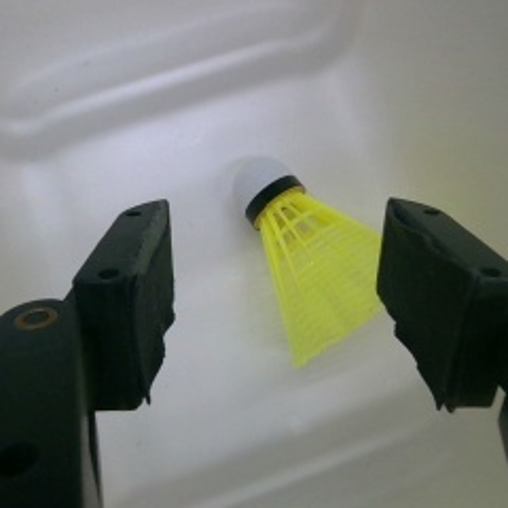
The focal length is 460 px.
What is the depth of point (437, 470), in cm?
20.1
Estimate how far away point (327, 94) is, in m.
0.215
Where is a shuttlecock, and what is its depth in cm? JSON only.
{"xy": [322, 248], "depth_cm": 17.2}
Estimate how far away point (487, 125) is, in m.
0.219
